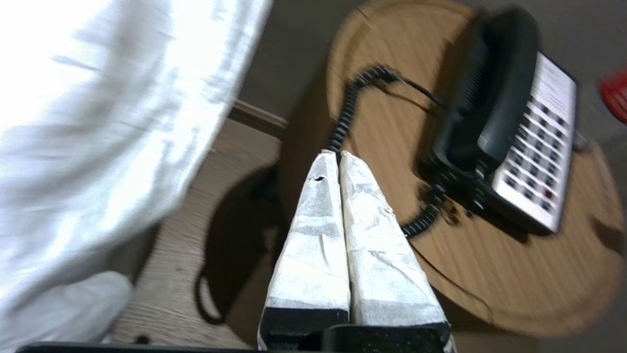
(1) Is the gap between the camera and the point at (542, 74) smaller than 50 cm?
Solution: yes
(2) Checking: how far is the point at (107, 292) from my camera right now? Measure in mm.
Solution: 236 mm
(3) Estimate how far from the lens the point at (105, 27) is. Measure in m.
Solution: 0.172 m
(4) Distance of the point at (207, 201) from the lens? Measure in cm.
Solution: 83.2 cm
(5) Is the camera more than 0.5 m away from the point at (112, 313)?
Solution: no
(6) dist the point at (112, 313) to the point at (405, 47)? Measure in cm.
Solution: 38.0 cm
